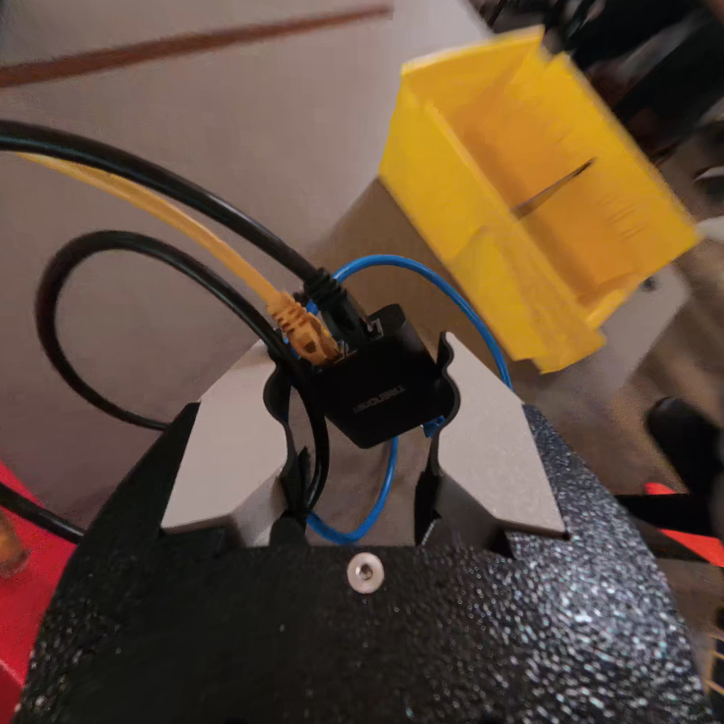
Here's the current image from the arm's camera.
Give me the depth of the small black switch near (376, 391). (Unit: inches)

4.8 in.

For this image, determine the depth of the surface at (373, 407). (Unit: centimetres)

12.6 cm.

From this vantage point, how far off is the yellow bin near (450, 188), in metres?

0.274 m.

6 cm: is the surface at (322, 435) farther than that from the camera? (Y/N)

Y.

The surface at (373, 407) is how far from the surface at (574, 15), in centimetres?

243.7 cm.

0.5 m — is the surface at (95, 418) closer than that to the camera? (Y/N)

Y.

